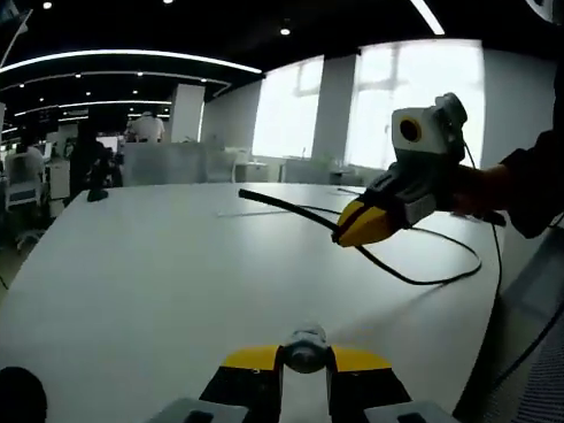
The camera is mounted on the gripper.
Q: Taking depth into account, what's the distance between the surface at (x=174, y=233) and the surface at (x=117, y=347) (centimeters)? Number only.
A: 31.4
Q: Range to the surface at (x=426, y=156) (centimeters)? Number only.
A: 20.9
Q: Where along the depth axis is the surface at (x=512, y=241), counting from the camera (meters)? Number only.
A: 0.639
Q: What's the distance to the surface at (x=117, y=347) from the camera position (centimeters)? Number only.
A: 15.4
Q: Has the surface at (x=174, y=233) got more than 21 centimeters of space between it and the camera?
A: yes
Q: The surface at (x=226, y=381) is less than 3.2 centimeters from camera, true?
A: no
